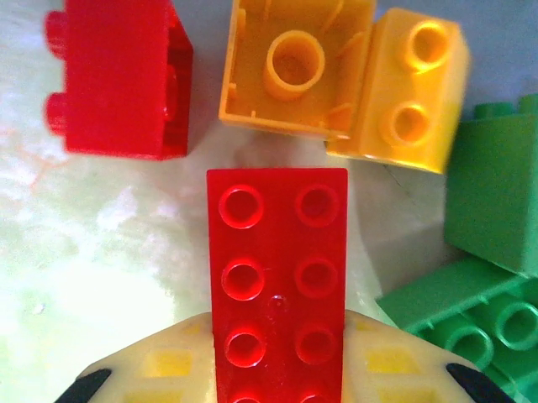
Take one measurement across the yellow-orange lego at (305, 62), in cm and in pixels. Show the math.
Actual span ≈ 3.0 cm
Edges: (228, 51), (363, 71)
Span in the image = sqrt((363 - 228)^2 + (71 - 51)^2) = 136 px
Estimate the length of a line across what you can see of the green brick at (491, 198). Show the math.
Actual span ≈ 4.4 cm
Edges: (491, 104), (491, 261)
Span in the image = 261 - 104 = 157 px
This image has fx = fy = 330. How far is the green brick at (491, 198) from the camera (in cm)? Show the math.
Distance from the camera = focal length * actual span / span in the image = 330 * 4.4 / 157 = 9.2 cm
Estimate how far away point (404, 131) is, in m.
0.069
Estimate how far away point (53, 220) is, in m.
0.095
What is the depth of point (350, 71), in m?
0.076
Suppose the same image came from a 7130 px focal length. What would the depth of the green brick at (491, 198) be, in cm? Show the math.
Distance from the camera = focal length * actual span / span in the image = 7130 * 4.4 / 157 = 199.8 cm
